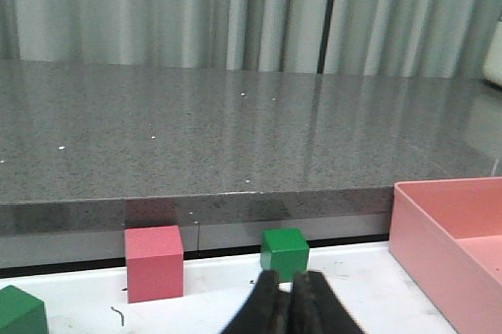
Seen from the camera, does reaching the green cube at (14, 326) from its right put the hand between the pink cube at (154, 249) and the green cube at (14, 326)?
yes
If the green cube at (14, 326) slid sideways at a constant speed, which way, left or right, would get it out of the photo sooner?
left
